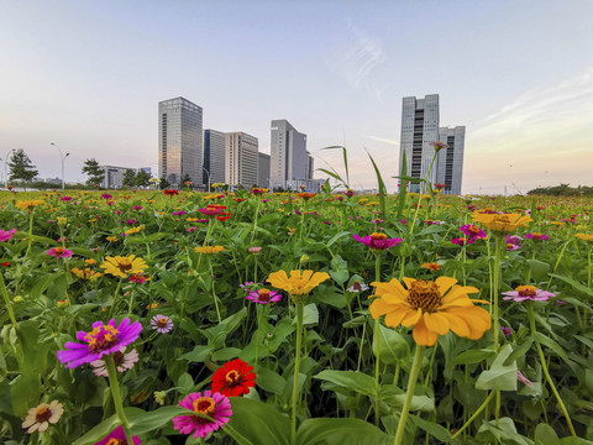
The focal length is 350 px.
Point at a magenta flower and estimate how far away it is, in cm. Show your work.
Location: (99, 343)
Edge pixels: (58, 359), (140, 324)
Size in the image = sqrt((140 - 58)**2 + (359 - 324)**2) = 89 px
True size ~ 5.2 cm
Depth = focal length * true size / size in the image = 350 * 5.2 / 89 = 20.4 cm
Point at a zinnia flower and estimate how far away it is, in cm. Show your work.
Location: (430, 308)
Edge pixels: (373, 296), (491, 320)
Size in the image = sqrt((491 - 373)**2 + (320 - 296)**2) = 120 px
True size ~ 7.0 cm
Depth = focal length * true size / size in the image = 350 * 7.0 / 120 = 20.4 cm
